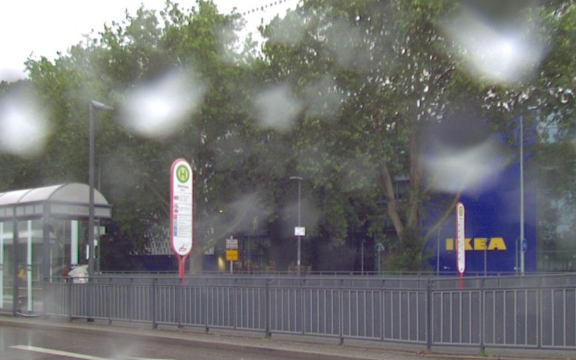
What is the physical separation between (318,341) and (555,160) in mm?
32600

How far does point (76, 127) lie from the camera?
39788 mm

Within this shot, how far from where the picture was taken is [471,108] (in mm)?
28733

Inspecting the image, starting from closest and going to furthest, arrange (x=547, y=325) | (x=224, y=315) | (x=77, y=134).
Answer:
(x=547, y=325) → (x=224, y=315) → (x=77, y=134)

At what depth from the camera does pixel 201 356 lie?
31.4 feet

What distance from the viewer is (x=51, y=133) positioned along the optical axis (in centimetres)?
3939

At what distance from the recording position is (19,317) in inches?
594

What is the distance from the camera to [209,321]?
36.2 feet

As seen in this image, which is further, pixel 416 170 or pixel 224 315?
pixel 416 170

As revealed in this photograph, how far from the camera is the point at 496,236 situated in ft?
192

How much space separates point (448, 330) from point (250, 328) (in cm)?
344

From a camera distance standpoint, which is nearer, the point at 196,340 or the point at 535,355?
the point at 535,355

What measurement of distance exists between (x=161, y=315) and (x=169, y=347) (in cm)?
143

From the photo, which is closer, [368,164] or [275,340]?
[275,340]

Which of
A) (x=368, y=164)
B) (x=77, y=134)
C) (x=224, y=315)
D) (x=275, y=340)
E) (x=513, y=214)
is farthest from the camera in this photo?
(x=513, y=214)

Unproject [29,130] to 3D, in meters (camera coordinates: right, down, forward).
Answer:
(-16.32, -2.99, 41.24)

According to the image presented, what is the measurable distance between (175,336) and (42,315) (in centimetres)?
682

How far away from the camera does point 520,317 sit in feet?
25.5

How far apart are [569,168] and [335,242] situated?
1834cm

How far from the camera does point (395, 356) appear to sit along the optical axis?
8374 millimetres

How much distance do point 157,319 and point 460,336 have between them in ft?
19.7

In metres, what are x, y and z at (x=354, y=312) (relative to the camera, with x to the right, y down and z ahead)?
(0.94, 1.84, 9.17)

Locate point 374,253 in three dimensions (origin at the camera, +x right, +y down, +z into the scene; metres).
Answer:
(8.78, 7.39, 66.53)
